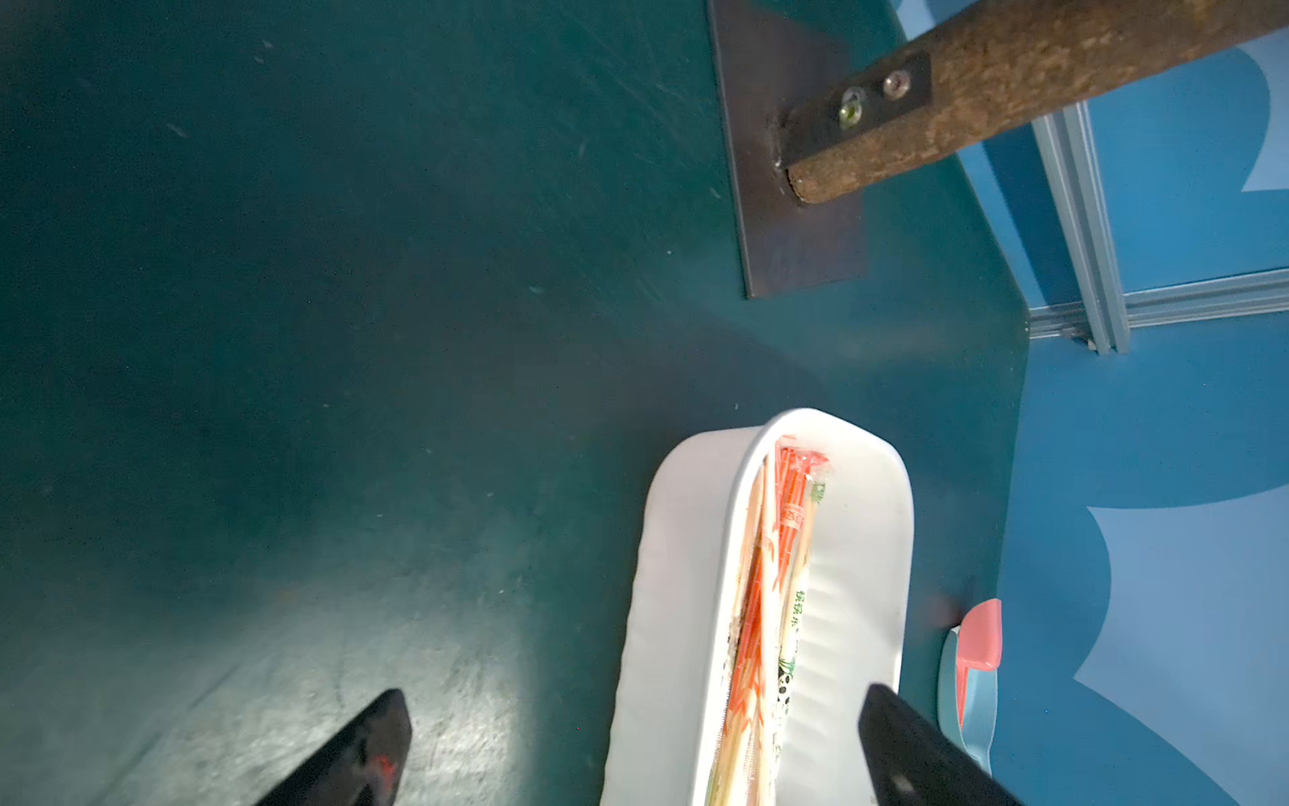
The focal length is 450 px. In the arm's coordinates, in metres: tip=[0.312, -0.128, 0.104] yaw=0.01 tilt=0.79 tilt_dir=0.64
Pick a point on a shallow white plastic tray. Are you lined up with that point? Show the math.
Shallow white plastic tray: pixel (664, 734)
Spot straight below the gripper: (484, 563)
Error right in the picture ~ 0.048 m
Error up in the picture ~ -0.056 m
Picture right, in the arm's axes = (cos(yaw), sin(yaw)) = (cos(0.01), sin(0.01)) = (1.000, 0.010)
Picture up, in the arm's axes = (-sin(yaw), cos(yaw)) = (-0.010, 1.000)
Move = error right * picture right + error up * picture up = 0.048 * (1.000, 0.010) + (-0.056) * (-0.010, 1.000) = (0.049, -0.056) m
Goal = tip + move = (0.312, -0.128) + (0.049, -0.056) = (0.361, -0.184) m
Distance to move = sqrt(0.049**2 + (-0.056)**2) = 0.074 m
Lined up (within 0.02 m)? 0.074 >= 0.02, so no
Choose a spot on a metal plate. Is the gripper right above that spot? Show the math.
Metal plate: pixel (781, 62)
Spot straight below the gripper: (484, 563)
Error right in the picture ~ 0.169 m
Error up in the picture ~ 0.234 m
Picture right, in the arm's axes = (cos(yaw), sin(yaw)) = (cos(0.01), sin(0.01)) = (1.000, 0.010)
Picture up, in the arm's axes = (-sin(yaw), cos(yaw)) = (-0.010, 1.000)
Move = error right * picture right + error up * picture up = 0.169 * (1.000, 0.010) + 0.234 * (-0.010, 1.000) = (0.167, 0.236) m
Goal = tip + move = (0.312, -0.128) + (0.167, 0.236) = (0.479, 0.108) m
Distance to move = sqrt(0.167**2 + 0.236**2) = 0.289 m
Lined up (within 0.02 m)? 0.289 >= 0.02, so no
